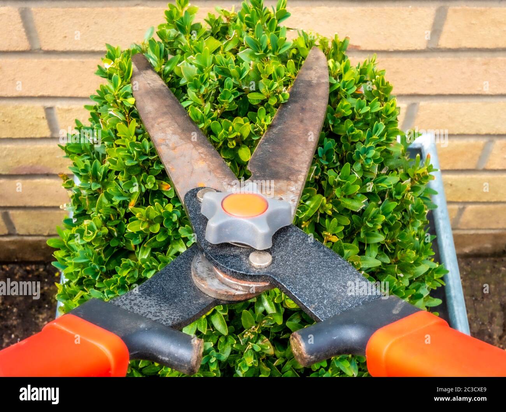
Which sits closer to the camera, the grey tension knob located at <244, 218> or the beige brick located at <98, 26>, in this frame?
Closer: the grey tension knob

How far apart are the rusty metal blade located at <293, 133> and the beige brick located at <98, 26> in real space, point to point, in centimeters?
Best guess: 32 cm.

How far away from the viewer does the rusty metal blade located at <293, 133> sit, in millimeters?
I'd say 551 mm.

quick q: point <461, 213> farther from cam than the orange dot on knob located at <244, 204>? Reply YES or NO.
YES.

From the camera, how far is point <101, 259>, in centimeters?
55 cm, roughly.

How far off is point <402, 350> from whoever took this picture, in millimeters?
Close to 425 mm.

